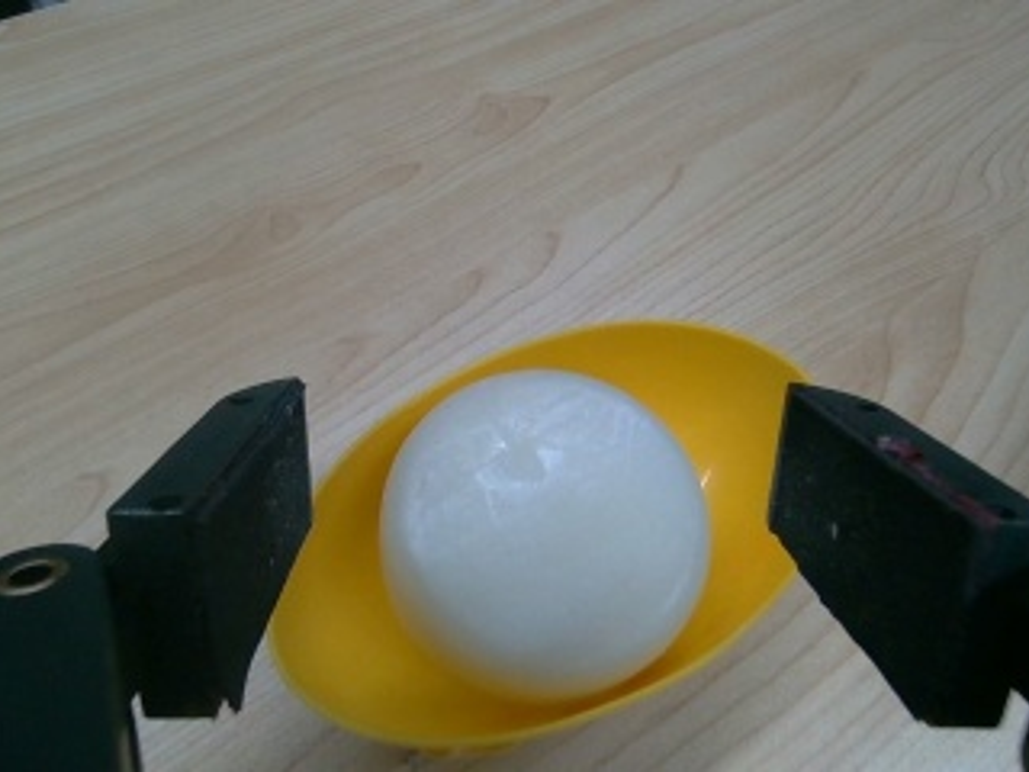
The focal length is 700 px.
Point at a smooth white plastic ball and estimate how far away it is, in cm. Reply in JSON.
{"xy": [545, 513], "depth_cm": 12.9}
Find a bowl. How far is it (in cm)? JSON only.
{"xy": [705, 377], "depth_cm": 16.7}
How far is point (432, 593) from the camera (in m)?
0.127
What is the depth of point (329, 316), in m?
0.231
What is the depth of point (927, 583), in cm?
7.2
